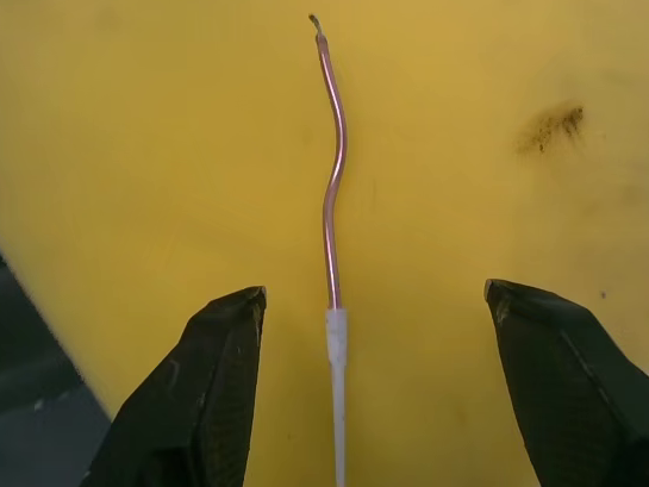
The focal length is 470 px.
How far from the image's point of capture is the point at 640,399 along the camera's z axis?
0.059 meters

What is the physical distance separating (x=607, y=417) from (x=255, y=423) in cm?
6.8

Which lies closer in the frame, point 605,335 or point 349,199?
point 605,335

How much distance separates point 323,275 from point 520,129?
79mm

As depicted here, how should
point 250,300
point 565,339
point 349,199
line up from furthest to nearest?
point 349,199 > point 250,300 > point 565,339

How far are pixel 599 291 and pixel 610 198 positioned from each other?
31mm

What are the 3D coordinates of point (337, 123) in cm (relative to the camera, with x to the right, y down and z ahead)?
(0.4, -3.5, 13.7)

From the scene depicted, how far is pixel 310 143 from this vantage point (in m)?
0.136

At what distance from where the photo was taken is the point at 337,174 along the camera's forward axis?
13.1 cm

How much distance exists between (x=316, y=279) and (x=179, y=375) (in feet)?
0.185

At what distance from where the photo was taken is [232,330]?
0.261 feet

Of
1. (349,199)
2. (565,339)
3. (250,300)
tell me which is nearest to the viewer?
(565,339)

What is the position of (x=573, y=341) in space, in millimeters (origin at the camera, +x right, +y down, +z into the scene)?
(38, 15, 69)

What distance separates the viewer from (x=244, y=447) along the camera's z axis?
0.079 meters

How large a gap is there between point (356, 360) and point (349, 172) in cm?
5.4

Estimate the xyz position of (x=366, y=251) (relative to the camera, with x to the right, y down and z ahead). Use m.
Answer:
(0.011, 0.002, 0.125)

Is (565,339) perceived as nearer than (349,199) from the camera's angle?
Yes

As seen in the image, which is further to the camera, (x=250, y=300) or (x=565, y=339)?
(x=250, y=300)

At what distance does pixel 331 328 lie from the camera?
0.112 m

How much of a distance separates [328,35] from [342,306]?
0.087 m

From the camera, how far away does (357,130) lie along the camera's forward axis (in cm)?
13.9

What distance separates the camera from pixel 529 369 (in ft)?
0.261

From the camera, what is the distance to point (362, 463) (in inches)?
3.78
